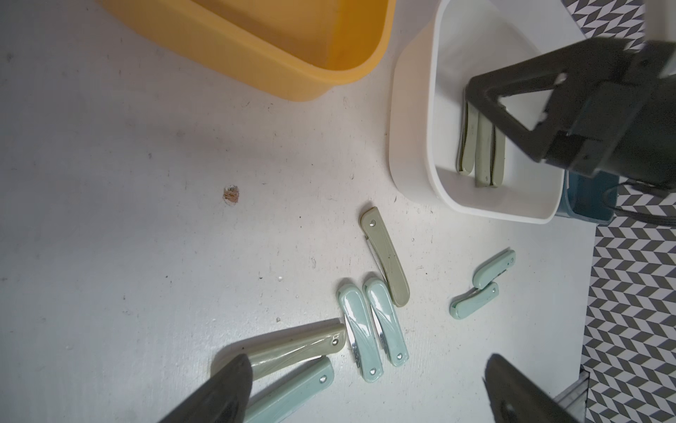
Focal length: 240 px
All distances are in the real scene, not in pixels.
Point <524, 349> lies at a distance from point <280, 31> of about 0.546 m.
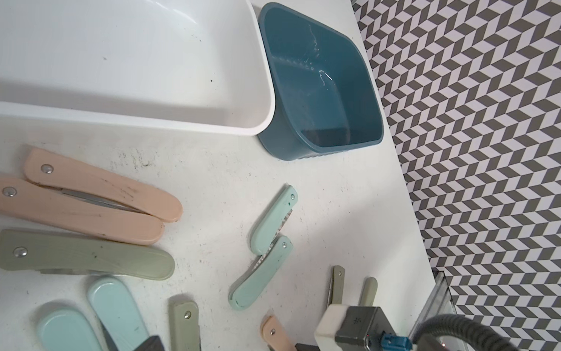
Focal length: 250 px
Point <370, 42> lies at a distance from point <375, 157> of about 0.351 m.
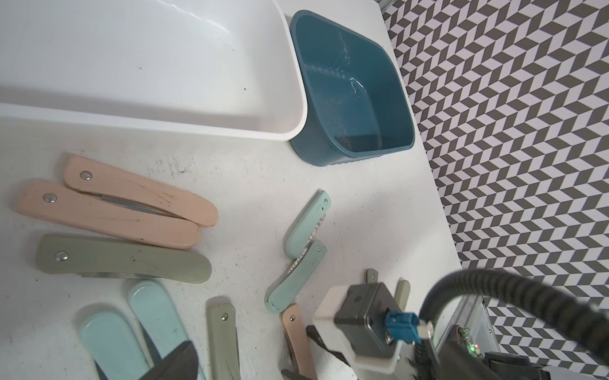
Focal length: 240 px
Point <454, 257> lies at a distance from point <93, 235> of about 0.677 m.
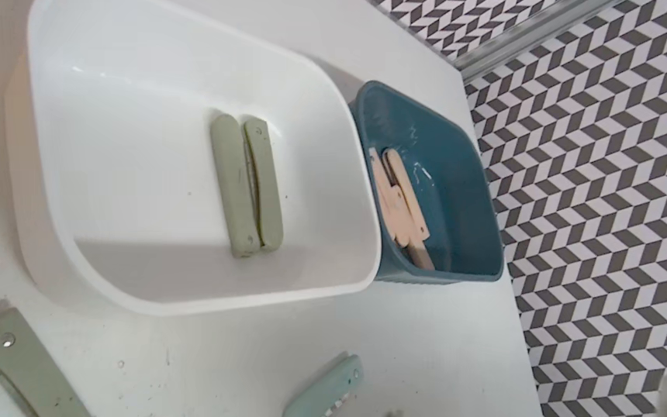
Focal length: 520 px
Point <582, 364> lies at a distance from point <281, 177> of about 0.583 m.
